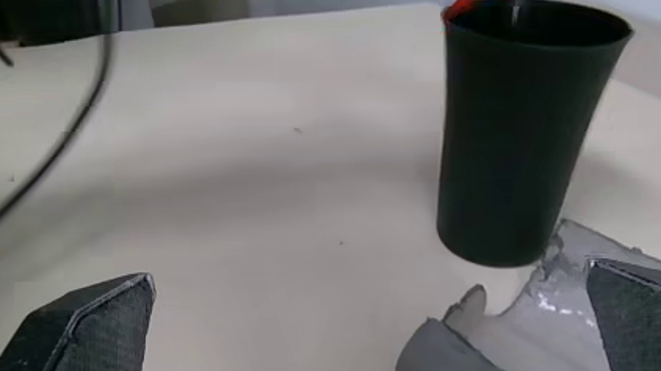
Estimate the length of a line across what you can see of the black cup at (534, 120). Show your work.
Real size ~ 12.8 cm
Edge pixels: (530, 262), (539, 0)
Apparent size = sqrt((539 - 530)**2 + (262 - 0)**2) = 262 px
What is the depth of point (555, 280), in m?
0.284
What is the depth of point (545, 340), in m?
0.268
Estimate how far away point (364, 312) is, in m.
0.284
